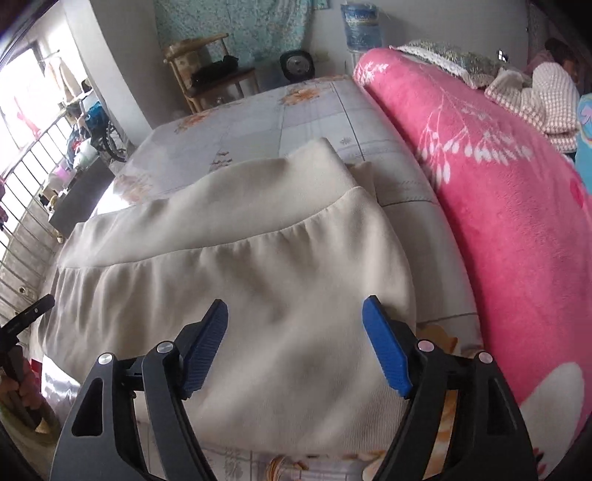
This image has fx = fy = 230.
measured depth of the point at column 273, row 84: 145 cm
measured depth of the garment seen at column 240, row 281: 15 cm
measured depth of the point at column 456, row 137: 18 cm
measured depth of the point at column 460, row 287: 12 cm
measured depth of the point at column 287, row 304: 14 cm
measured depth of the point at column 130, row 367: 6 cm
